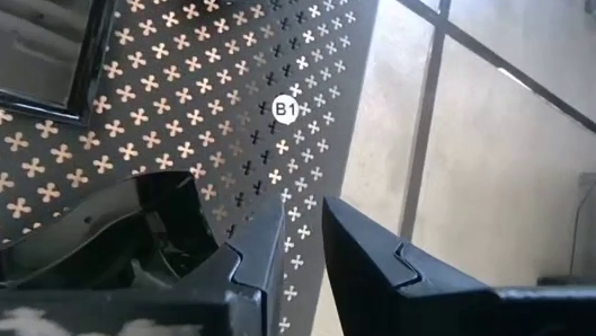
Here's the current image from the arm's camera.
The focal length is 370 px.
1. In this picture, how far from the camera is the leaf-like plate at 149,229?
approx. 13.3 centimetres
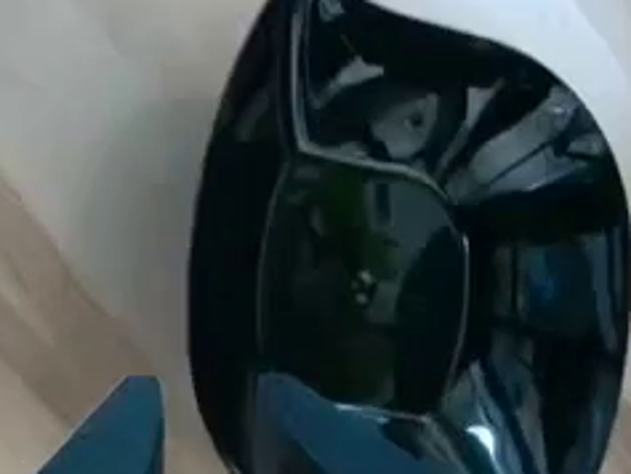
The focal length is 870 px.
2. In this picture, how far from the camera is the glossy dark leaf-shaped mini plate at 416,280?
approx. 15.3 centimetres
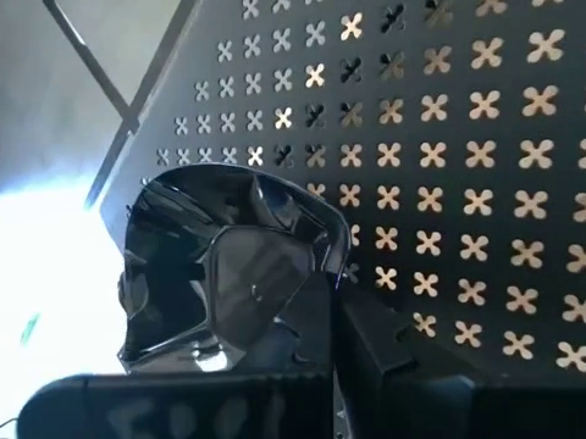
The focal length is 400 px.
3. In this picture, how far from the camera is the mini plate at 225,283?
approx. 13.2 centimetres
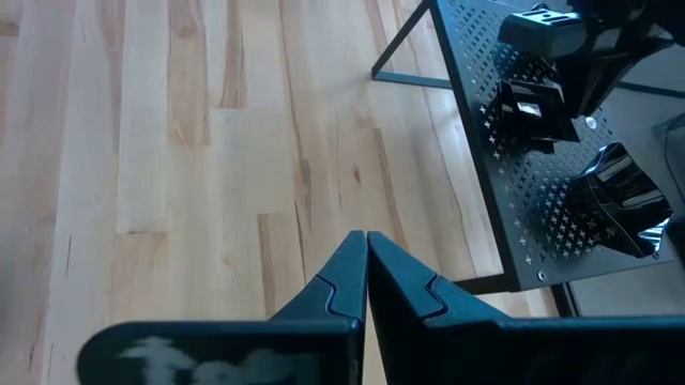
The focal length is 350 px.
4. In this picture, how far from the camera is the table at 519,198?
approx. 31.1 centimetres
